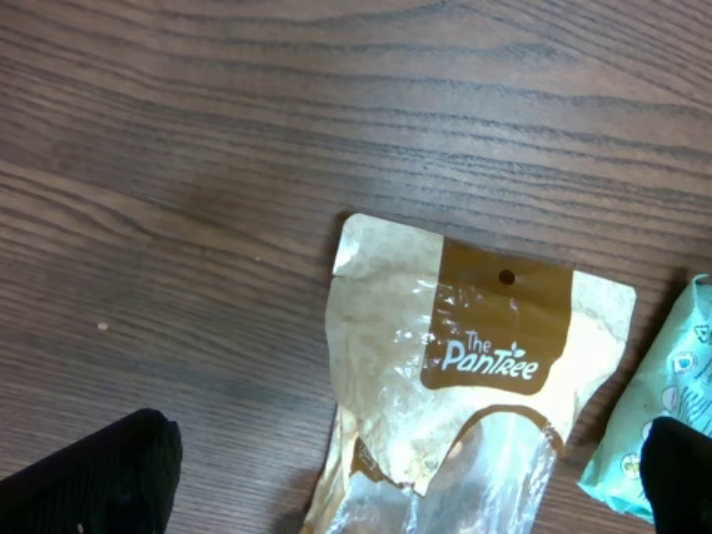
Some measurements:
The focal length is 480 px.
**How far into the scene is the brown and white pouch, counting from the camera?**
About 8.1 in

